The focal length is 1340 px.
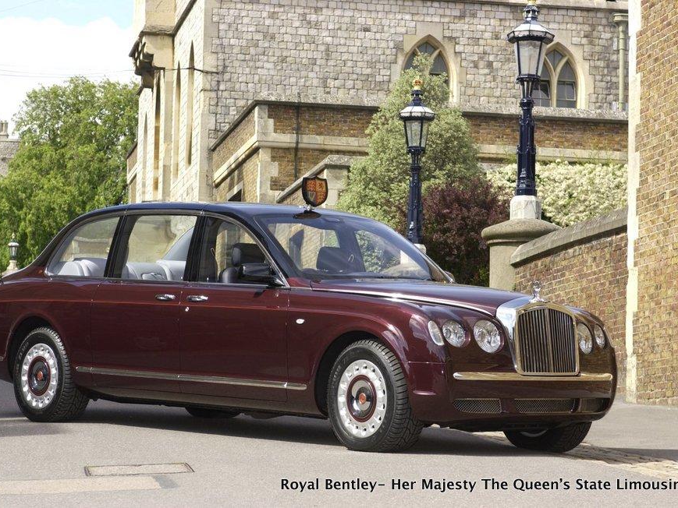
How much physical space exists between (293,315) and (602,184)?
1676cm

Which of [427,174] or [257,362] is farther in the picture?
[427,174]

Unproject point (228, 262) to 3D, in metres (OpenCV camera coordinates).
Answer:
(-0.81, 0.07, 9.75)

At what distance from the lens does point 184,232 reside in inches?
396

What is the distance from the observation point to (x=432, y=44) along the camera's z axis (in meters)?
37.6

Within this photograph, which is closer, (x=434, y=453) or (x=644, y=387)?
(x=434, y=453)

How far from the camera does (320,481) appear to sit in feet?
23.6

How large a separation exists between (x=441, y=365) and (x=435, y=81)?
19017mm

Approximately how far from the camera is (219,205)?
10074 mm

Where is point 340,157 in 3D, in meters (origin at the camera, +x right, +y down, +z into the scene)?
(0.03, -1.82, 25.33)

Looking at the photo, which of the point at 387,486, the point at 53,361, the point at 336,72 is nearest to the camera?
the point at 387,486

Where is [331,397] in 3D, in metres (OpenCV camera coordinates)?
(-0.05, 0.93, 8.70)

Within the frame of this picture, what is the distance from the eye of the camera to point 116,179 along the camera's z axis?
70522 mm

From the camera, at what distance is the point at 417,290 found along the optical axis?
8.66 metres

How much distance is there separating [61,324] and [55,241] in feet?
3.07

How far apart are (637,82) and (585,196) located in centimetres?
987

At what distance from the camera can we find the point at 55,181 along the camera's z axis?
224ft

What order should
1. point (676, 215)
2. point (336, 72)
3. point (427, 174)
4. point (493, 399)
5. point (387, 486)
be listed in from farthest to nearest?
1. point (336, 72)
2. point (427, 174)
3. point (676, 215)
4. point (493, 399)
5. point (387, 486)

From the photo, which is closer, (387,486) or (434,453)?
(387,486)

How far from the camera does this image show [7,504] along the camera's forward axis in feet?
21.1

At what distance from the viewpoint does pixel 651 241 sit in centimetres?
1447

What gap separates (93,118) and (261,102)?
4483 centimetres

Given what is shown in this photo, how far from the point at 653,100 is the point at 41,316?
736cm
